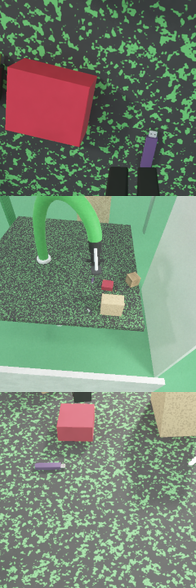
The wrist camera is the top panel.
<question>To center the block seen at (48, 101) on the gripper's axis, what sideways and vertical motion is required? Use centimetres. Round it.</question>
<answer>I'd say 7 cm to the left and 1 cm up.</answer>
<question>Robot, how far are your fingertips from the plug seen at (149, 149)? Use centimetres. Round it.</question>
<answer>Roughly 12 cm.</answer>
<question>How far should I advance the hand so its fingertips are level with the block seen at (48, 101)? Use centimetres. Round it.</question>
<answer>9 cm.</answer>
